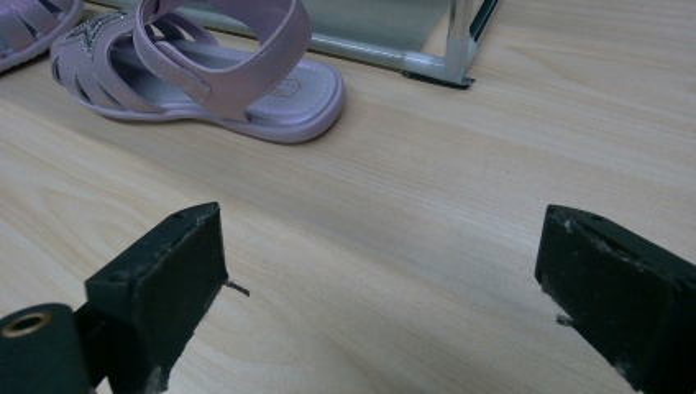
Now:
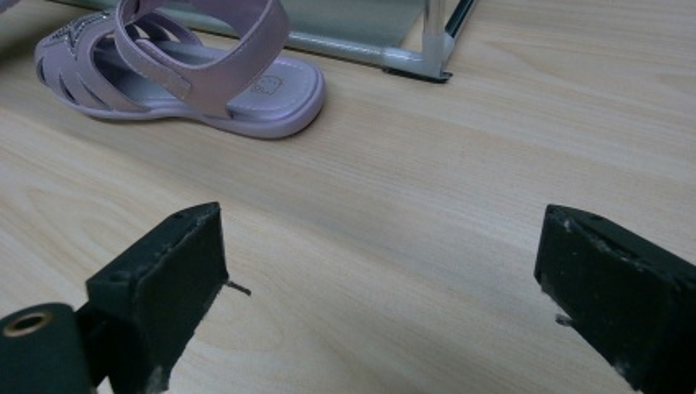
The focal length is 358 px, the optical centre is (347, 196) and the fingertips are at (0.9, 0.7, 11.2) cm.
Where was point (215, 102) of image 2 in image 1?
[234, 106]
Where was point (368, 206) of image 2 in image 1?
[389, 215]
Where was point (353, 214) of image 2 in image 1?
[374, 223]
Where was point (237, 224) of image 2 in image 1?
[254, 230]
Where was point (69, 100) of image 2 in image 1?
[84, 100]
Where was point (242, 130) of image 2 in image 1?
[259, 134]
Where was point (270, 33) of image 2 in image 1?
[293, 37]
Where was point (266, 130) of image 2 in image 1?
[285, 135]
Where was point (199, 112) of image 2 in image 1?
[216, 115]
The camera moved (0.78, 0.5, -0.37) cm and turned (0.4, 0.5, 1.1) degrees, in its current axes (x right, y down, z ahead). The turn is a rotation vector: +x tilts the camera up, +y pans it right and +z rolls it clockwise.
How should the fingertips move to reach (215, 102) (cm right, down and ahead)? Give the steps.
In image 1: (234, 106)
Lens distortion: small
With the camera's turn undone = (234, 106) rotated by (-0.4, -0.5, -1.1) degrees = (229, 111)
Parallax in x = 229 - 215 = 14 px
Pixels from centre = 229 - 347 = -118 px
Depth = (focal length × move right - pixels from centre × move ahead) / parallax = (358 × 0.78 - (-118) × (-0.37)) / 14 = (279.24 - 43.66) / 14 = 235.58 / 14 = 16.8 cm
Right of the camera = (x - centre x) × depth / focal length = (215 - 347) × 16.8 / 358 = -6.2 cm
Down from the camera = (y - centre y) × depth / focal length = (102 - 196) × 16.8 / 358 = -4.4 cm
From the fingertips = (right, down, depth) - fingertips = (-6.2, -4.4, 16.8) - (0.9, 0.7, 11.2) = (-7.1, -5.1, 5.6) cm
Would the fingertips close on that exact spot? no
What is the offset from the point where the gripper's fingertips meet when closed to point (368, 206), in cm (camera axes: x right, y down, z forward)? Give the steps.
In image 1: (389, 215)
Lens distortion: small
With the camera's turn undone = (389, 215) rotated by (-0.4, -0.5, -1.1) degrees = (386, 217)
Parallax in x = 386 - 368 = 18 px
Pixels from centre = 386 - 347 = 39 px
Depth = (focal length × move right - pixels from centre × move ahead) / parallax = (358 × 0.78 - 39 × (-0.37)) / 18 = (279.24 - (-14.43)) / 18 = 293.67 / 18 = 16.3 cm
Right of the camera = (x - centre x) × depth / focal length = (368 - 347) × 16.3 / 358 = 1.0 cm
Down from the camera = (y - centre y) × depth / focal length = (206 - 196) × 16.3 / 358 = 0.5 cm
From the fingertips = (right, down, depth) - fingertips = (1.0, 0.5, 16.3) - (0.9, 0.7, 11.2) = (0.1, -0.2, 5.1) cm
Would the fingertips close on that exact spot? no
